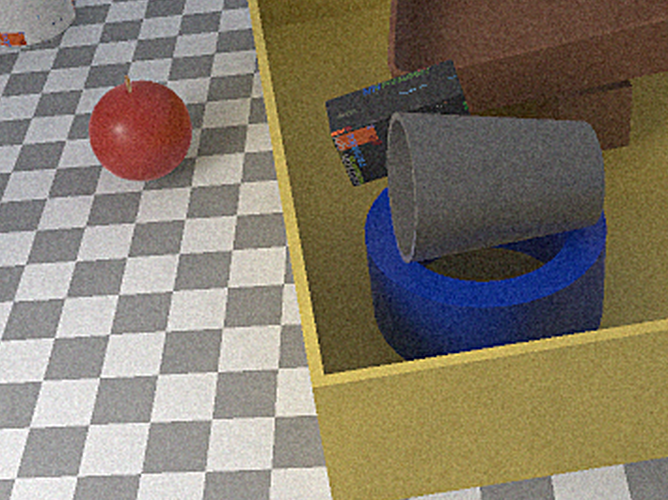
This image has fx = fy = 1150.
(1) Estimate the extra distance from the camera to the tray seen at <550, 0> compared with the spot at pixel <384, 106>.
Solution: 0.122 meters.
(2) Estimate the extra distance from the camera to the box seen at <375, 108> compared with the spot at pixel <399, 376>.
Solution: 0.113 meters.
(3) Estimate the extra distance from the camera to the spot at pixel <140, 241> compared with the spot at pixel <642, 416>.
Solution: 0.158 meters.
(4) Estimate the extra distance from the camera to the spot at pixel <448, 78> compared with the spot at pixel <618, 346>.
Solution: 0.106 meters.
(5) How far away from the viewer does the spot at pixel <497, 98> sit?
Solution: 0.618 meters.
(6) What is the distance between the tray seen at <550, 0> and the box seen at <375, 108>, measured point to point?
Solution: 0.177 meters.
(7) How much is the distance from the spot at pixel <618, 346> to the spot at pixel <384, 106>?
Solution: 0.170 meters.
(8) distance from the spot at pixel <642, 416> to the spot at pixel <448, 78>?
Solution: 0.179 meters.
